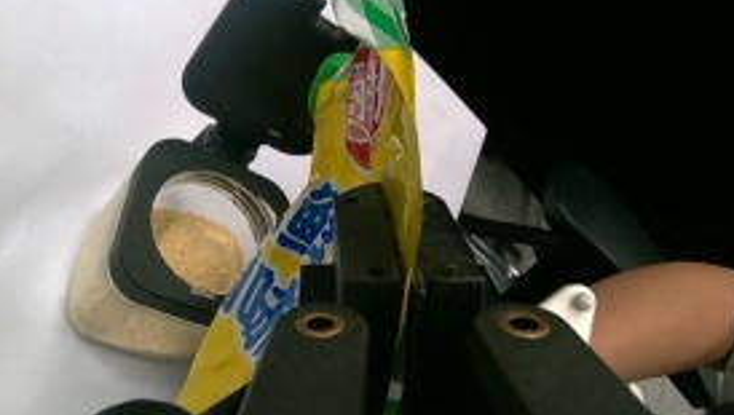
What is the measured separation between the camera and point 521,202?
181.9 cm

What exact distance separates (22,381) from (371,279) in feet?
0.751

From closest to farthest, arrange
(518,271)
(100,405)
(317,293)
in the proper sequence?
1. (317,293)
2. (100,405)
3. (518,271)

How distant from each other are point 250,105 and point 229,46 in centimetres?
3.1

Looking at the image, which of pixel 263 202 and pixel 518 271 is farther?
pixel 518 271

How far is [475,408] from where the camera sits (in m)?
0.081

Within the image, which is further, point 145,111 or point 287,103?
point 145,111

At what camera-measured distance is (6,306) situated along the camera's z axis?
0.250 metres

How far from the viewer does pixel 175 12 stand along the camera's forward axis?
386 mm

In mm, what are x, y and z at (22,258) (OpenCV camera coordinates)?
(-163, 24, 263)

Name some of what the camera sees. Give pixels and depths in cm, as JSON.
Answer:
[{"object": "open jar", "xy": [159, 258], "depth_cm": 22.1}]

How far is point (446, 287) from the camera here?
0.269 feet

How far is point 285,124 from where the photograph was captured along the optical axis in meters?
0.263

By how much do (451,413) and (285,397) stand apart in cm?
3.5

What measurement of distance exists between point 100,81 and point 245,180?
13.1 cm

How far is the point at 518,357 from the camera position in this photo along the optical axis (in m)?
0.069

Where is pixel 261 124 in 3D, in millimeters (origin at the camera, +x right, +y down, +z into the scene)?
(-48, -38, 262)

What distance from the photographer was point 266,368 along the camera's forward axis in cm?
6.5
